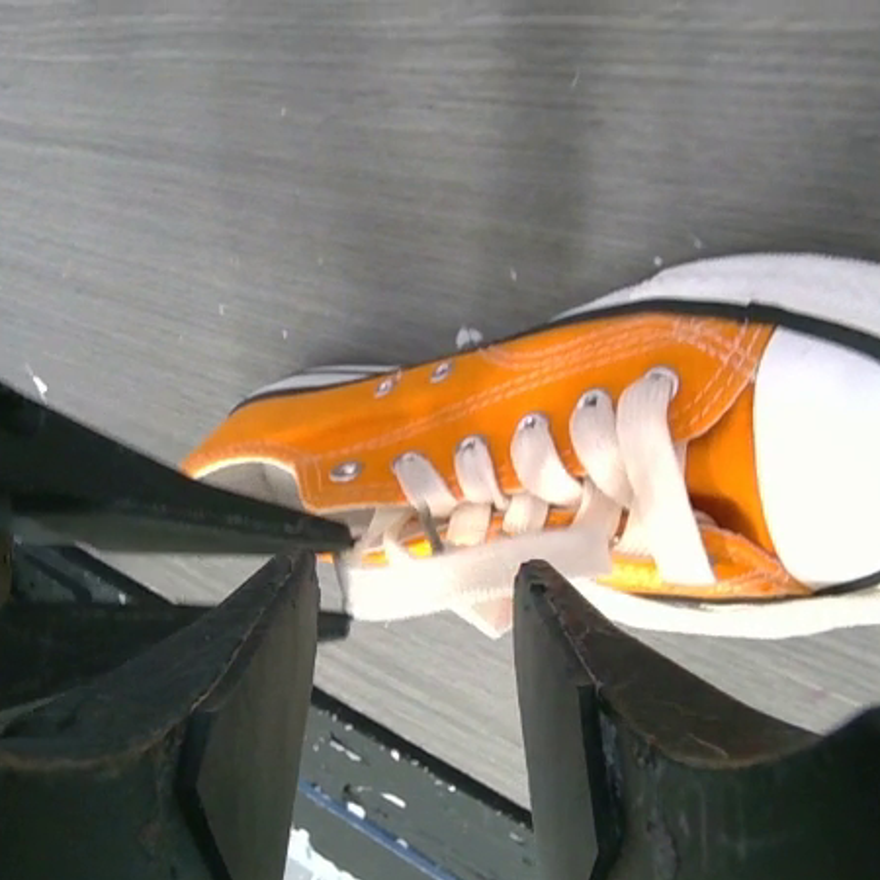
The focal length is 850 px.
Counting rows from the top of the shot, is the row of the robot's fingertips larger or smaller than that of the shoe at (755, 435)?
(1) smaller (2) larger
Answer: (2)
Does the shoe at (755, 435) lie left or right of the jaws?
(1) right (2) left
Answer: (1)
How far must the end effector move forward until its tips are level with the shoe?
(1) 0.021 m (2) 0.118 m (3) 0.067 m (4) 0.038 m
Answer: (4)
